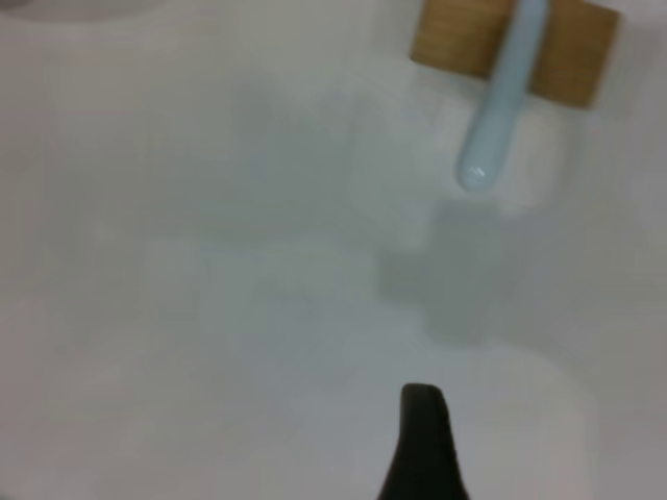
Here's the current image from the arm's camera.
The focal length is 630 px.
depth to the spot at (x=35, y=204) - 0.293 m
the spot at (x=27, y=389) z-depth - 0.313 m
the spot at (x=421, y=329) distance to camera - 0.271 m
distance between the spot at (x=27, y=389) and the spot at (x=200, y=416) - 0.089 m
